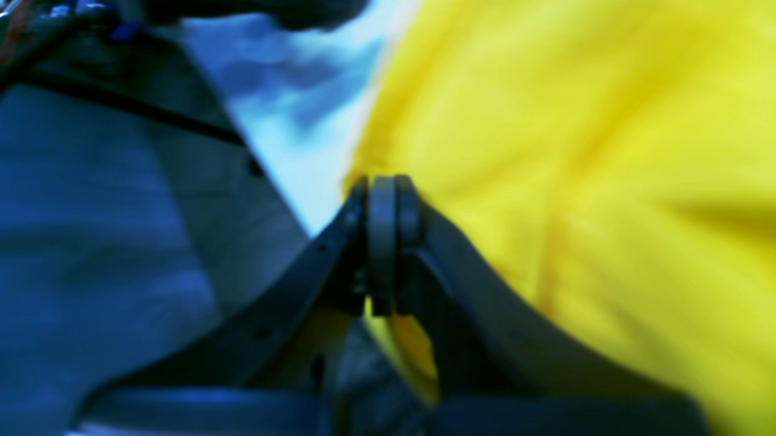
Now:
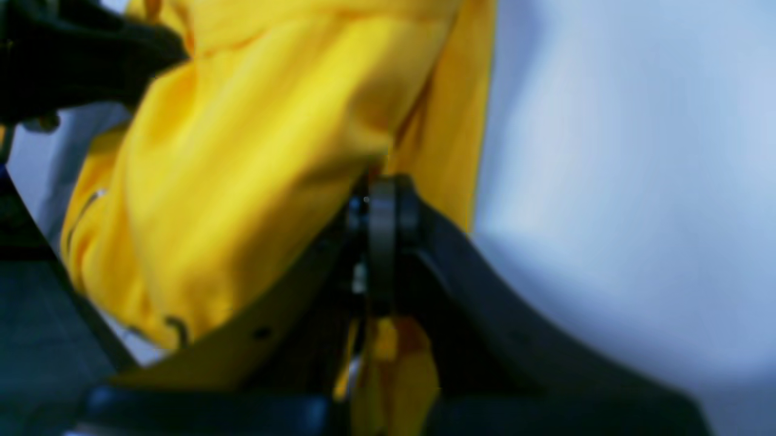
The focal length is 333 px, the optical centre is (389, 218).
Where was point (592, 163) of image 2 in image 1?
out of view
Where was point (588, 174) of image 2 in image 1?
out of view
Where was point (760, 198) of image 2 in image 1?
out of view
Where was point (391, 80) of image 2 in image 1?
out of view
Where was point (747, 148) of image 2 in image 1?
out of view
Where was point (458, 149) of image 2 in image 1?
out of view
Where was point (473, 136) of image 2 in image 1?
out of view
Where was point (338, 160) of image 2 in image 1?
out of view
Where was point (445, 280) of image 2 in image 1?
on the gripper
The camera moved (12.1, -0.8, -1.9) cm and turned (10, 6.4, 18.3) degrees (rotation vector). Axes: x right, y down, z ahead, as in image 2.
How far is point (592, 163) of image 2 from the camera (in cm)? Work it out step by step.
In image 1: out of view, so can't triangulate
Estimated depth ≈ 10.4 cm
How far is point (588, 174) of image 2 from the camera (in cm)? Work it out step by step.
In image 1: out of view, so can't triangulate
Estimated depth ≈ 10.4 cm
